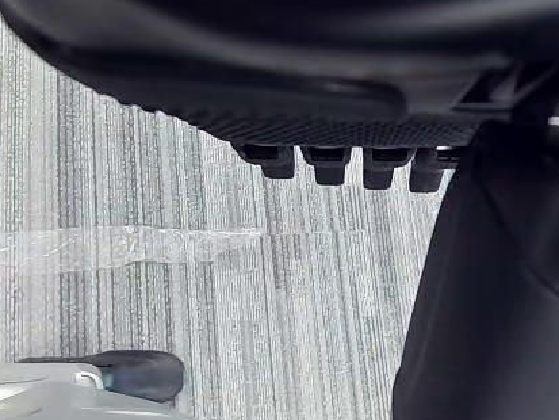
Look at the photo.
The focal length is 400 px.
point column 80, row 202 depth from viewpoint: 61 cm
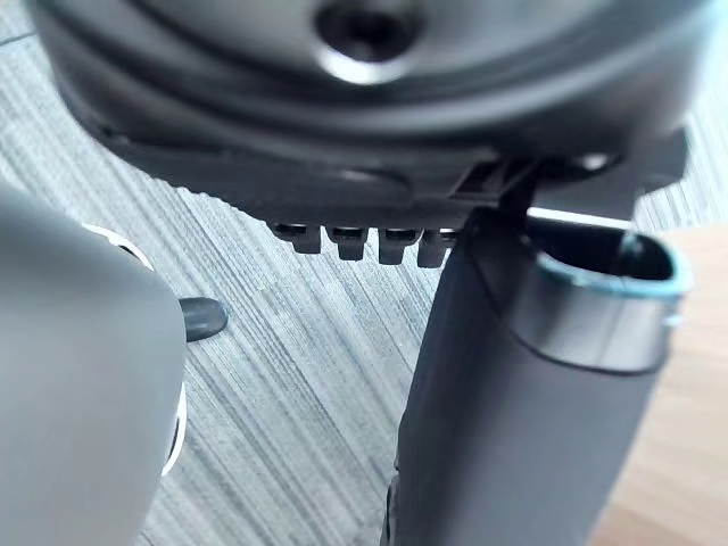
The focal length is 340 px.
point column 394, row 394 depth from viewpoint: 68 cm
